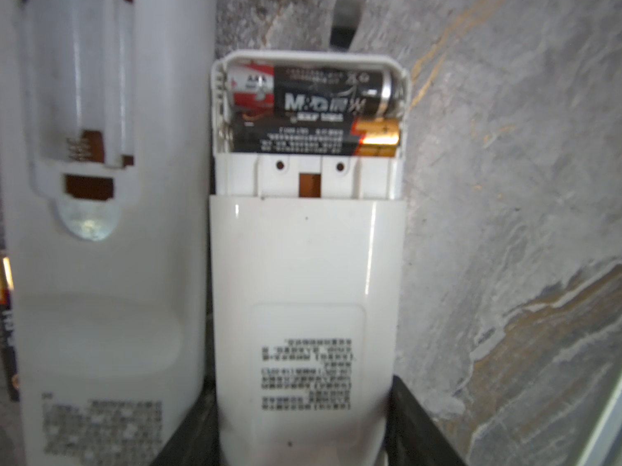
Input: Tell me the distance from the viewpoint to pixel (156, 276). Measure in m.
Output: Around 0.070 m
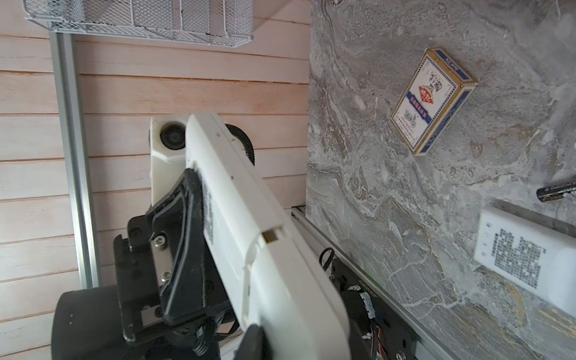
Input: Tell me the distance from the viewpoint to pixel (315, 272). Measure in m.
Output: Around 0.089 m
